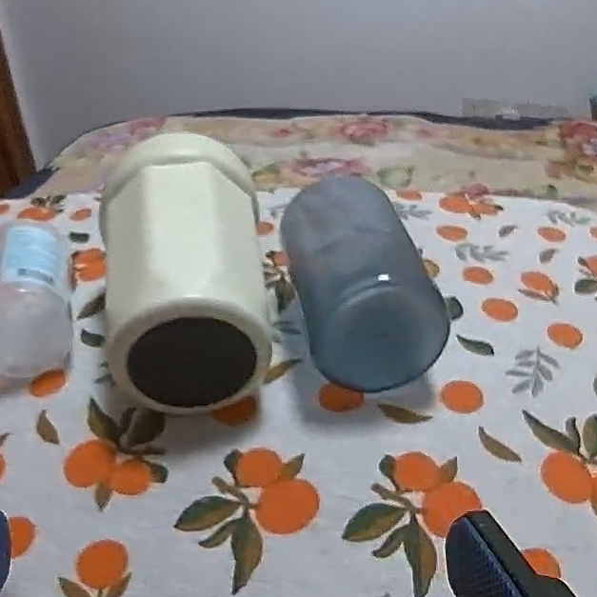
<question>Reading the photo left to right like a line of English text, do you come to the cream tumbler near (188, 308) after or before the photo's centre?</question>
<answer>Before</answer>
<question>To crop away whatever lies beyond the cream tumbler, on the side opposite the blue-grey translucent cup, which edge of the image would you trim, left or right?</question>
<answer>Left</answer>
